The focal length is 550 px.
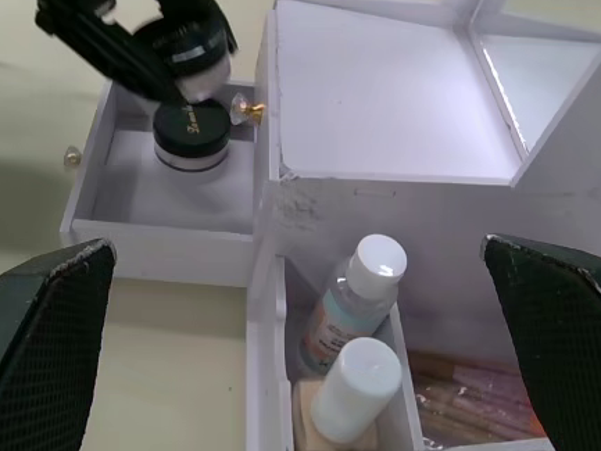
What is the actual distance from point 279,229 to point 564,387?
0.196m

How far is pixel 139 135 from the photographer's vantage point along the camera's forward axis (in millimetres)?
380

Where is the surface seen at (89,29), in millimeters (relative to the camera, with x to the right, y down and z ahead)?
(-99, -92, 244)

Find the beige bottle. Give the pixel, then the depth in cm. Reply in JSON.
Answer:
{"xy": [342, 398], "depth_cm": 20.2}

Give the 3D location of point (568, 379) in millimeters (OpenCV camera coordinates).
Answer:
(39, 22, 83)

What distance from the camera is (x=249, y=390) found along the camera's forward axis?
292 mm

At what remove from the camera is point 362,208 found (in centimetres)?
26.3

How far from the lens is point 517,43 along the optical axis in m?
0.368

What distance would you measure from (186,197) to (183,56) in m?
0.113

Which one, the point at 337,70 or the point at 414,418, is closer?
the point at 414,418

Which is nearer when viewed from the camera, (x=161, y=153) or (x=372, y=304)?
(x=372, y=304)

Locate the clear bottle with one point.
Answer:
(353,292)

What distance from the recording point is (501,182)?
25.9 cm

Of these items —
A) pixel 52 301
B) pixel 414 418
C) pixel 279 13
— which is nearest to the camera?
pixel 52 301

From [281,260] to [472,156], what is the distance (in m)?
0.110

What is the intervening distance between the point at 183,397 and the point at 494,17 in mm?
308

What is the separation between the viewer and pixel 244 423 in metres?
0.292

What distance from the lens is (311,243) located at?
28.1cm

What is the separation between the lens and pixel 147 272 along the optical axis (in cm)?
31.7
